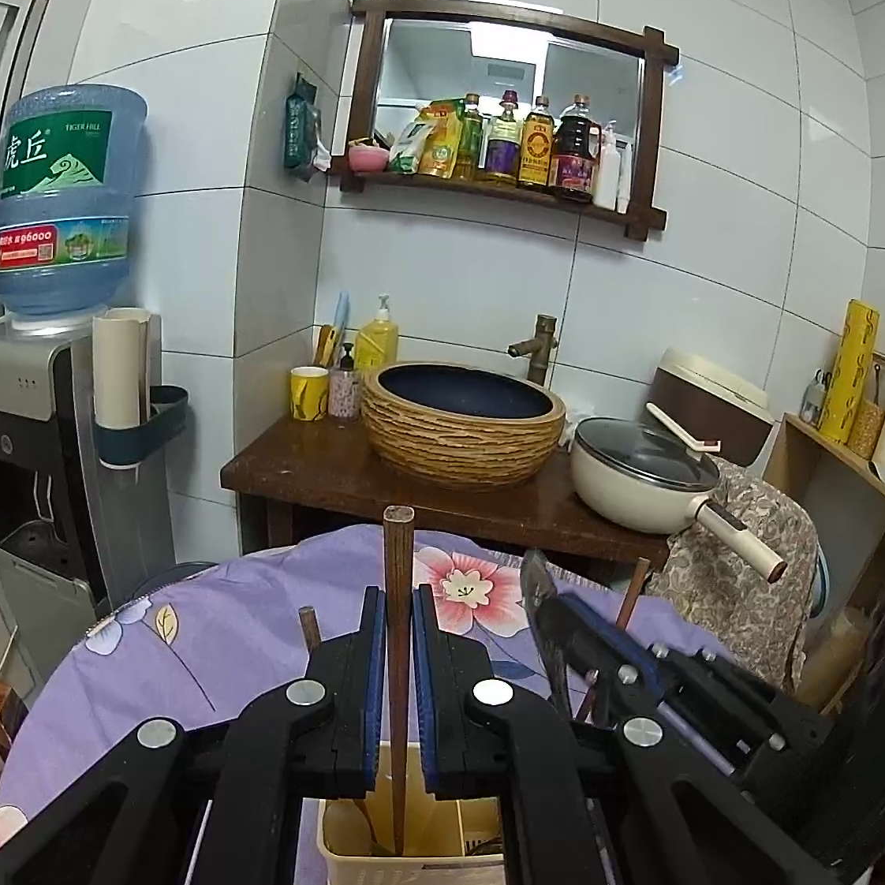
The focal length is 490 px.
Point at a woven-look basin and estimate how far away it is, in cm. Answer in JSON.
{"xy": [463, 426], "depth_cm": 74.1}
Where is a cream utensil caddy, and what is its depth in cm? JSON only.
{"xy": [418, 871], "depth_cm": 17.6}
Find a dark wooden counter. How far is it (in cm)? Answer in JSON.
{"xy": [323, 481], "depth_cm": 81.5}
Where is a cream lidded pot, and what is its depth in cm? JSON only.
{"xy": [639, 473], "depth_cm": 69.5}
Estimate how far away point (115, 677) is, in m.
0.380
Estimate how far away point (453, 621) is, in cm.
52.9
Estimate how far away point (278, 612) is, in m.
0.495
